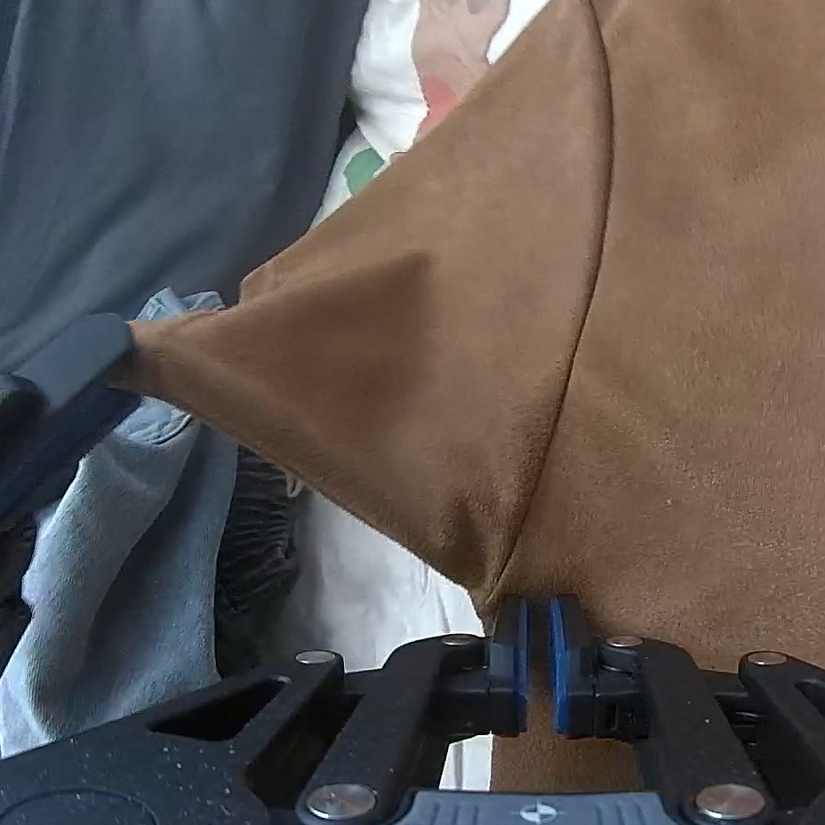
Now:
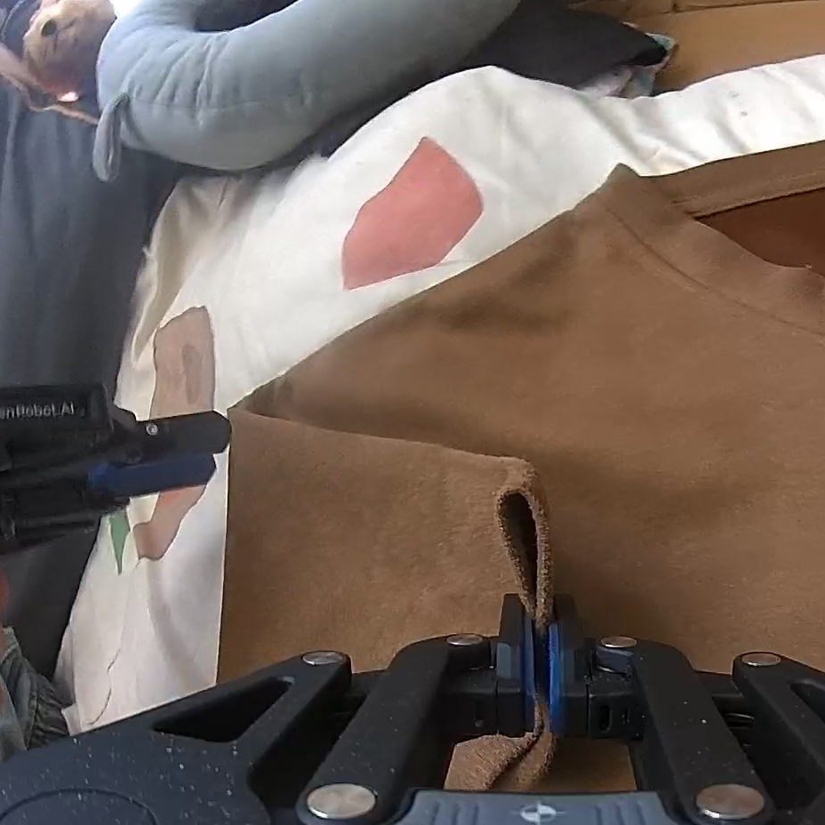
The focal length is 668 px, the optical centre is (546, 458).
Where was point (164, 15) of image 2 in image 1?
out of view
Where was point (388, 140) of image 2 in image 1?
out of view
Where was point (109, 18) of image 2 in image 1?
out of view
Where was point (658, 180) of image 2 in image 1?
out of view
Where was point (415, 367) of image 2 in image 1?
out of view
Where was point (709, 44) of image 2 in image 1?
out of view
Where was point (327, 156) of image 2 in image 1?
out of view
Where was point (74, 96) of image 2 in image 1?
out of view
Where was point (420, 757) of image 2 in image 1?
on the gripper
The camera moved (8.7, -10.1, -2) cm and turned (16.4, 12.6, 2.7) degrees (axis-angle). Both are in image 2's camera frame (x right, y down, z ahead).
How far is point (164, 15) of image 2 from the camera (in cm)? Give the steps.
Match in image 1: out of view, so can't triangulate
Depth by eye ≈ 32.3 cm
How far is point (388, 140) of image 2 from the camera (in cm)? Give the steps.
Match in image 1: out of view, so can't triangulate
Depth by eye ≈ 28.2 cm
